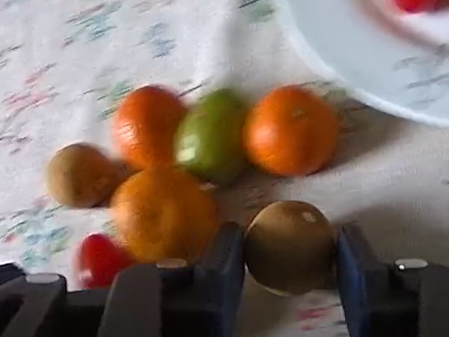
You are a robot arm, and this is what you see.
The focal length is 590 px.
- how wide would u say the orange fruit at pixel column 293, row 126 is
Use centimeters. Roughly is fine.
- Around 3 centimeters across.
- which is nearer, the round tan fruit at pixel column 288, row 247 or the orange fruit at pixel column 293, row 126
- The round tan fruit is nearer the lens.
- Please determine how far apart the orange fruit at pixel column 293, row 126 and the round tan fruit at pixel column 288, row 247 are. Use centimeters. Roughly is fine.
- Roughly 6 centimeters.
